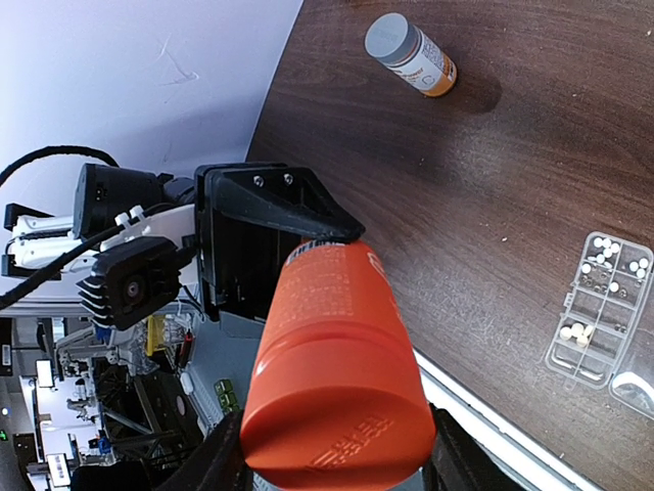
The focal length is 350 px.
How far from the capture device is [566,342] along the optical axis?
25.8cm

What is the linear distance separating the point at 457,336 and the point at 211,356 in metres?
0.590

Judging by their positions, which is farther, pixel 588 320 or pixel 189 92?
pixel 189 92

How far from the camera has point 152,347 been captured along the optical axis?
0.894m

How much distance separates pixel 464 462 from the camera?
0.064m

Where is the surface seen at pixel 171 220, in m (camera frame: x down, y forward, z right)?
(-0.015, 0.208, -0.104)

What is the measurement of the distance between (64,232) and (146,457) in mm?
3665

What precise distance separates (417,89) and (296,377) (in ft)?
1.308

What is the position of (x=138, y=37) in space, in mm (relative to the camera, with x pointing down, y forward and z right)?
(-365, 475, -344)

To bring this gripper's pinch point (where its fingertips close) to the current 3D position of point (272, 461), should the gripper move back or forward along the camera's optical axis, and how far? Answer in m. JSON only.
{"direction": "back", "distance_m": 0.019}

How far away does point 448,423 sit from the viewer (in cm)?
8.2

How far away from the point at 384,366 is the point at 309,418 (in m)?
0.021

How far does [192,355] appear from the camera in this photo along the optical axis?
0.814m

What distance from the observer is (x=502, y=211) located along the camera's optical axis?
315 millimetres

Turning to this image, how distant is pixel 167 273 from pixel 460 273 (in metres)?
0.283

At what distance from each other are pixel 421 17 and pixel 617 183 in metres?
0.317

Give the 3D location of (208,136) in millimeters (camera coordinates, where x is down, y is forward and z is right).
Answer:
(-217, 657, -251)

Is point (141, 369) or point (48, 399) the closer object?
point (141, 369)

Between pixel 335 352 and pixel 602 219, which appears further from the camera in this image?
pixel 602 219

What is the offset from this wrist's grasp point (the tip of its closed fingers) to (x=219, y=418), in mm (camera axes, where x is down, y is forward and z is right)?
(359, 625, -267)

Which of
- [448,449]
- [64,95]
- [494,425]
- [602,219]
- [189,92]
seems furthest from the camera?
[189,92]

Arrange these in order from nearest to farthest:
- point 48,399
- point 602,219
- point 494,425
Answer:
point 602,219, point 494,425, point 48,399

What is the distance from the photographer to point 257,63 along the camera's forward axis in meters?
0.643

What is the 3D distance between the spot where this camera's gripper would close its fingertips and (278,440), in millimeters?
26

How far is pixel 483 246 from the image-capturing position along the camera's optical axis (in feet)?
1.076

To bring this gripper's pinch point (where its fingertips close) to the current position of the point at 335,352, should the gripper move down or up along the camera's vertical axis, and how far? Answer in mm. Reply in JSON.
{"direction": "up", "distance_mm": 29}

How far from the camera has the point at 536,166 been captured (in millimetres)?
288
